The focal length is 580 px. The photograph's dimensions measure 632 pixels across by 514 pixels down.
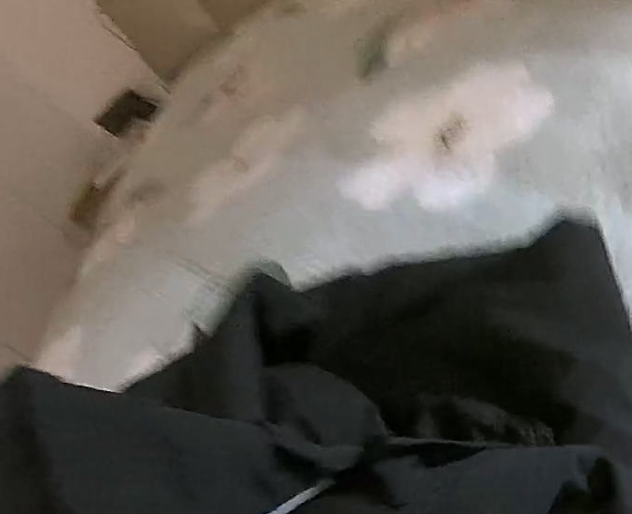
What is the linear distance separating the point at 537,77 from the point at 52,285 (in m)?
1.588

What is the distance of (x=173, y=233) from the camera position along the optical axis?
2.502 feet

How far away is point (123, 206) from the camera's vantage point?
104.9 cm

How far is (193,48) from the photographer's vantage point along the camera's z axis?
1.643 m

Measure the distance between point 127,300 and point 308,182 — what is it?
29.3cm

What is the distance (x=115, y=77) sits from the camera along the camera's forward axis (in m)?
1.902

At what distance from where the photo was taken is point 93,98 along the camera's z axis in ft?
6.424

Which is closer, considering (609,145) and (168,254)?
(609,145)

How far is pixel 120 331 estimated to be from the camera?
679mm

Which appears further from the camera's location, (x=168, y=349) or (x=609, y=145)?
(x=168, y=349)

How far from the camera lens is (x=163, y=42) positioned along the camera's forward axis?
64.65 inches

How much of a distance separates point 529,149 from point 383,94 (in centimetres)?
26.4

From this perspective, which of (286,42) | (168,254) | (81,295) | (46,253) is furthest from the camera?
(46,253)

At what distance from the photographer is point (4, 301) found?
4.959 feet

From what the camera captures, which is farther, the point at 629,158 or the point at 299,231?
the point at 299,231

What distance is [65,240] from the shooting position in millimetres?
1790

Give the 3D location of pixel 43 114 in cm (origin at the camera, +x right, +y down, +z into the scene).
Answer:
(-99.7, -56.8, 190.6)

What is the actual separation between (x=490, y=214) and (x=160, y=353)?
0.355 meters

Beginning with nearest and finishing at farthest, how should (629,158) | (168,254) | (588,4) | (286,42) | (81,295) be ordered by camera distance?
(629,158), (588,4), (168,254), (81,295), (286,42)

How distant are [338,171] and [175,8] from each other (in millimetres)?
1276

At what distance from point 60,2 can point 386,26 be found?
1.437 m

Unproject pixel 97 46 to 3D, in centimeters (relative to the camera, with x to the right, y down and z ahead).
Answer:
(-76.7, -76.7, 182.3)

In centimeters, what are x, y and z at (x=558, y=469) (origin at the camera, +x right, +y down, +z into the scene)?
(7.8, 6.7, 16.5)
